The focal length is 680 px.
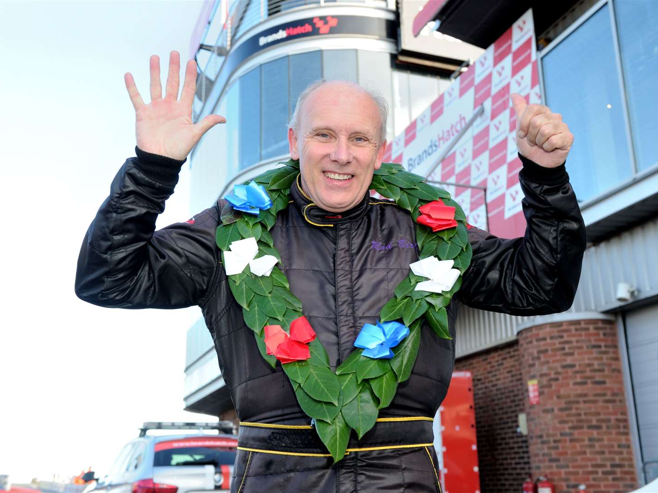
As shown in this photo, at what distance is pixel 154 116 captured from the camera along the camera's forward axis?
2.05m

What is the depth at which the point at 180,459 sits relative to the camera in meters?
6.72

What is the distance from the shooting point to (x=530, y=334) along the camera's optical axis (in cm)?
943

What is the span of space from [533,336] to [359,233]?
7681 millimetres

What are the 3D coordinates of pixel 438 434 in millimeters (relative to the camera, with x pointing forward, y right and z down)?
(10418, 1679, 2872)

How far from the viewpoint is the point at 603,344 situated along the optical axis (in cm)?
904

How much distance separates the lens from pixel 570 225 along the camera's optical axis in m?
2.09

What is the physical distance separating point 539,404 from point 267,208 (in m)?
7.64

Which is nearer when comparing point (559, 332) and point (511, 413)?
point (559, 332)

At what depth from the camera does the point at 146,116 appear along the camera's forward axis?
2038 mm

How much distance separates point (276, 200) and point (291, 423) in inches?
31.7

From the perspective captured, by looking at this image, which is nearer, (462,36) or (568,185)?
(568,185)

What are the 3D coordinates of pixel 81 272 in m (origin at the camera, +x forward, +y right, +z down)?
(1.96, -0.71, 0.08)

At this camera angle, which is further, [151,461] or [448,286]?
[151,461]

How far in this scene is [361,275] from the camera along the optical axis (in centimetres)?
219

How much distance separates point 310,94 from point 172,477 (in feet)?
16.8

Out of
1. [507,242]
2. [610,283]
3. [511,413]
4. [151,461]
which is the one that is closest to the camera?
[507,242]

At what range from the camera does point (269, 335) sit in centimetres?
202

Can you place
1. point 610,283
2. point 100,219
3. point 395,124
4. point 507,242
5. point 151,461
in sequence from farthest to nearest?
point 395,124 > point 610,283 > point 151,461 > point 507,242 > point 100,219

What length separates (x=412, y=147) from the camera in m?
13.6

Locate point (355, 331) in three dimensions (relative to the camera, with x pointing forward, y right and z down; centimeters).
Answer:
(209, 8, 26)

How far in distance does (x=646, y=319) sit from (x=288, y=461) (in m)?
8.06

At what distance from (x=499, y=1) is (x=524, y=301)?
9.73 metres
